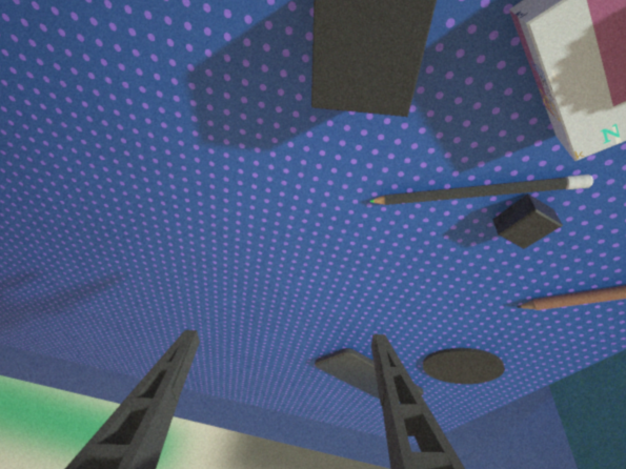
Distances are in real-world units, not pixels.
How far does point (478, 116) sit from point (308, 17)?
4.01 inches

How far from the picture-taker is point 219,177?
9.14 inches

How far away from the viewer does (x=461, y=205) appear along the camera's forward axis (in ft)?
0.71

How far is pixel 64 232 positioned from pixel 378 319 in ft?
1.05

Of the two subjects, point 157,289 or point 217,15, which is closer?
point 217,15

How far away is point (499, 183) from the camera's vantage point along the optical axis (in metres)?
0.20

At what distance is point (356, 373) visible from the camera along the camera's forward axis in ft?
1.37

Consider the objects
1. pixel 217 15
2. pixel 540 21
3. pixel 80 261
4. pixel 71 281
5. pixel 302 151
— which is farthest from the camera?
pixel 71 281

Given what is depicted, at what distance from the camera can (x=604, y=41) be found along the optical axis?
12.2 cm

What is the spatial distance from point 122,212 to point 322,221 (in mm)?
174

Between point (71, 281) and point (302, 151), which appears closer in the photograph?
point (302, 151)

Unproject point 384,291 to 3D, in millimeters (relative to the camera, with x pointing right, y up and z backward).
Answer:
(66, -53, -298)

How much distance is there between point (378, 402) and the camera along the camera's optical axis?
0.50m

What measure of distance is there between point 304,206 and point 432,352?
0.24 metres

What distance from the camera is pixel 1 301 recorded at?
45.5 cm

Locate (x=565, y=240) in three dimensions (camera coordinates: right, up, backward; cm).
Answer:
(17.4, -0.4, -22.3)

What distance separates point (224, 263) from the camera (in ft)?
1.00

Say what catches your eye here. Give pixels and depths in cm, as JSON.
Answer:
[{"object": "pen", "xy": [588, 297], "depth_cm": 24.9}, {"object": "phone", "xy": [352, 369], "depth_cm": 40.9}, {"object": "cube", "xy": [369, 42], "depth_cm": 12.0}, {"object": "block", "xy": [526, 222], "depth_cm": 19.7}, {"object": "pencil", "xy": [488, 190], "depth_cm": 19.7}, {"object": "coaster", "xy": [463, 366], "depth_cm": 36.6}]
